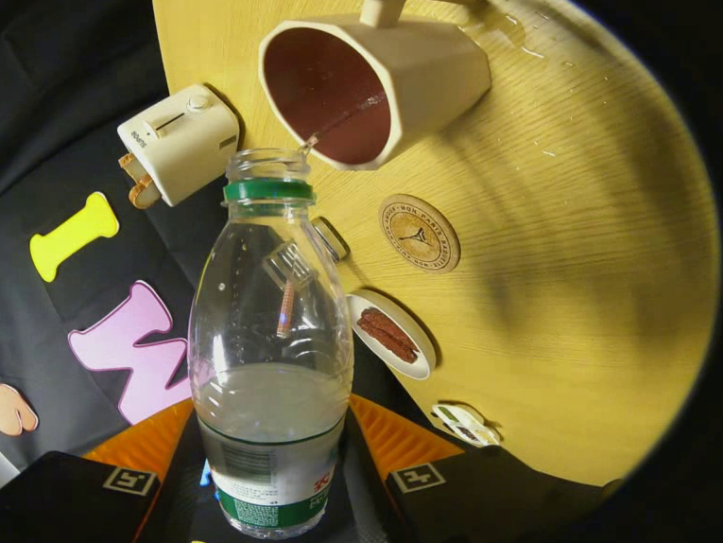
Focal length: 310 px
The camera sees the small toaster at (177, 145) at a depth of 0.324 metres.
The actual distance between the small plate at (391, 336) and the round coaster at (419, 234) is close to 0.246 metres.
When the small plate at (391, 336) and the round coaster at (419, 234) are compared by camera distance, the farther is the small plate.
